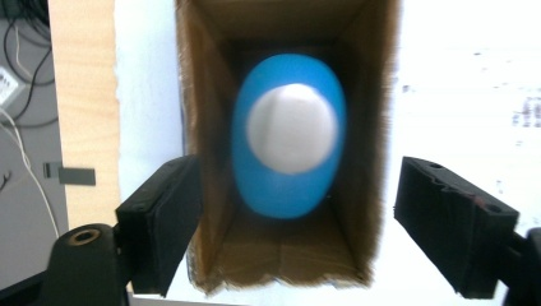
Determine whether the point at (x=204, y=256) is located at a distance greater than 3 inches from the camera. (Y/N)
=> Y
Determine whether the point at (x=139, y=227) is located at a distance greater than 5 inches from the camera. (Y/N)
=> N
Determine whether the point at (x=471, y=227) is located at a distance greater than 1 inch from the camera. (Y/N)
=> Y
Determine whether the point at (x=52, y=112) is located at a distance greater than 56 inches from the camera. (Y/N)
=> N
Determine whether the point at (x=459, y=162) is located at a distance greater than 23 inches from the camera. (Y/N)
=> N
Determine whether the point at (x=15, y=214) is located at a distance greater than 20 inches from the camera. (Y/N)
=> Y
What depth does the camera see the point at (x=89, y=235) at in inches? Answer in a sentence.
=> That's 2.6 inches.
